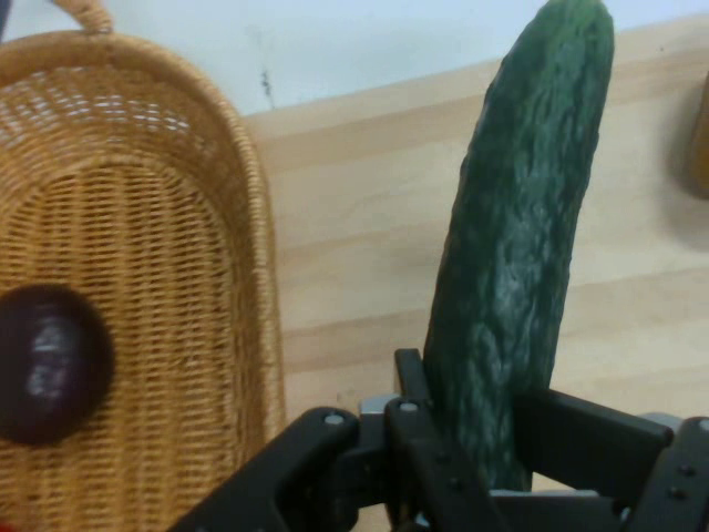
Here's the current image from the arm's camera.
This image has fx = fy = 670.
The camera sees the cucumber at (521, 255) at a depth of 15.9 cm.
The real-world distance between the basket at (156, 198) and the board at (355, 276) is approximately 12.9 cm.
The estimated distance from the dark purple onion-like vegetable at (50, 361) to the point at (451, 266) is 23.7 cm.
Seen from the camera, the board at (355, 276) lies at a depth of 37.0 cm.
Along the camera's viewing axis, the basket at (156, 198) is 39.9 cm out.
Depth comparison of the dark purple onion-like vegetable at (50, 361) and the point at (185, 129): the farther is the point at (185, 129).
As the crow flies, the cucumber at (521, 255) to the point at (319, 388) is 21.8 cm.
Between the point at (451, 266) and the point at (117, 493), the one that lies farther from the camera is the point at (117, 493).
